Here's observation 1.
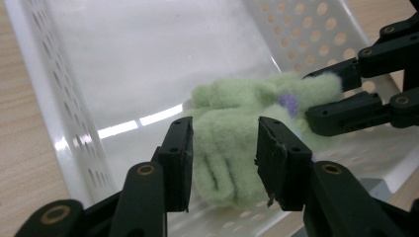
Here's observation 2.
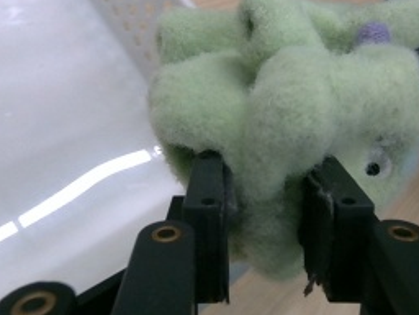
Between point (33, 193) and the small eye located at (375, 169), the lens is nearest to the small eye located at (375, 169).
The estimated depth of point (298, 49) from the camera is 8.6 centimeters.
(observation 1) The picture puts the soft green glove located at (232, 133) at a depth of 13.0 centimeters.
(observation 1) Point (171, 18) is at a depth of 20.3 centimeters.
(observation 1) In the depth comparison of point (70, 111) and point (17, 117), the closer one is point (70, 111).
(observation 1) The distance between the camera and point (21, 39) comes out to 8.4 centimeters.
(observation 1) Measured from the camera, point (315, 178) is 6.2 centimeters away.
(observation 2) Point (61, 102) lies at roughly 24.1 centimeters from the camera.
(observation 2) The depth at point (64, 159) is 22.5 centimeters.
